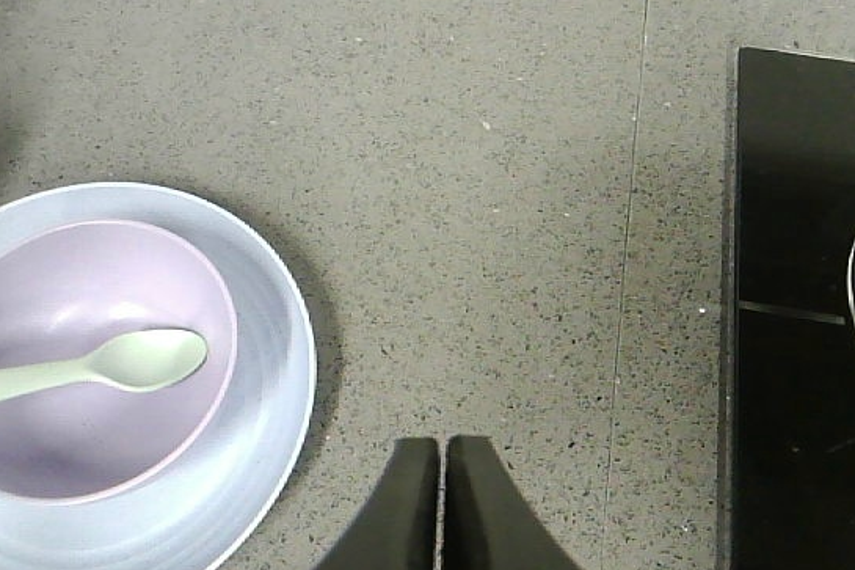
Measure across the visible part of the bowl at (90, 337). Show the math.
Actual size: about 13.2 cm
Edges: (90, 222), (90, 500)
Size in pixels = 500 - 222 = 278 px
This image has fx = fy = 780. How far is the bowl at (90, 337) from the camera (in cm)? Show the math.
Distance from the camera = focal length * actual size / size in pixels = 780 * 13.2 / 278 = 37.0 cm
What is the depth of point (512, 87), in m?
0.492
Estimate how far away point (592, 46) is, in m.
0.510
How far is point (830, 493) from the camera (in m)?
0.378
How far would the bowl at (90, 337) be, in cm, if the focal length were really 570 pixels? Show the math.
Distance from the camera = focal length * actual size / size in pixels = 570 * 13.2 / 278 = 27.1 cm
